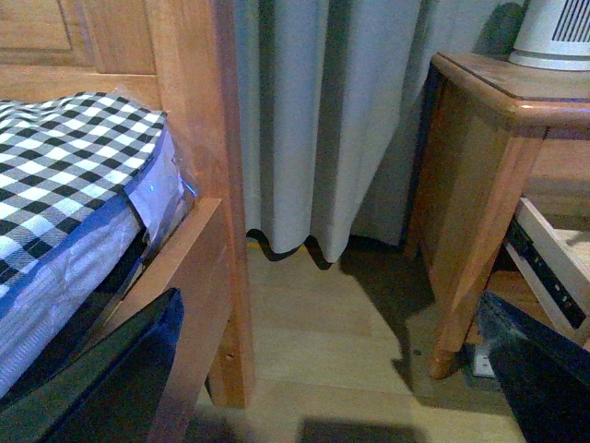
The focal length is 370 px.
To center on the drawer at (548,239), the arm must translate right.
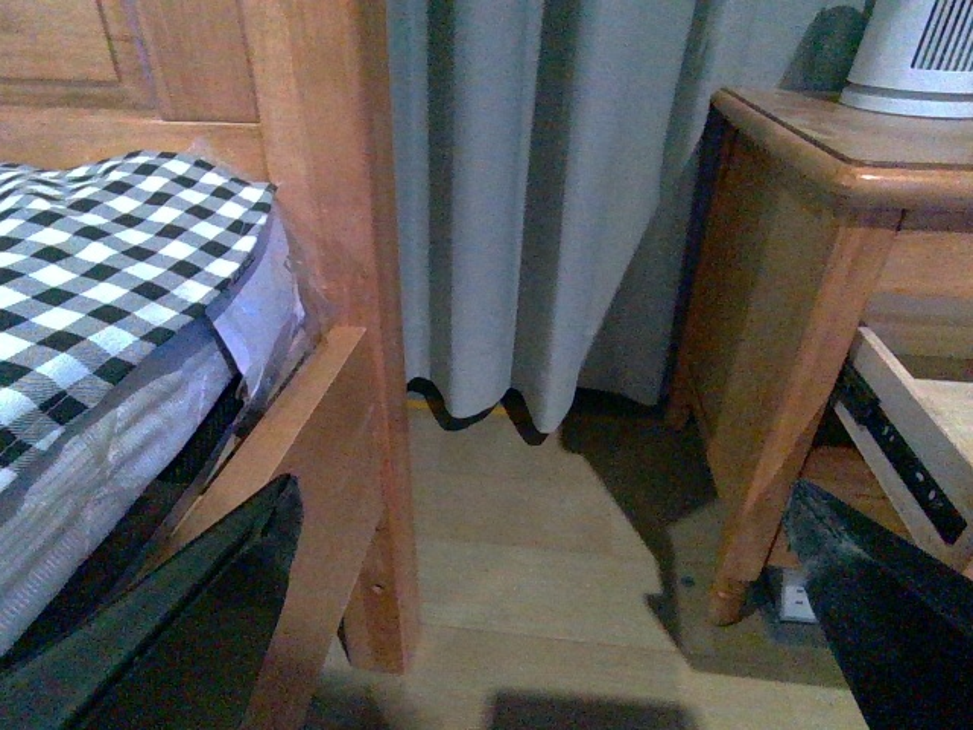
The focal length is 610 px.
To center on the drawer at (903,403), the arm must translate right.
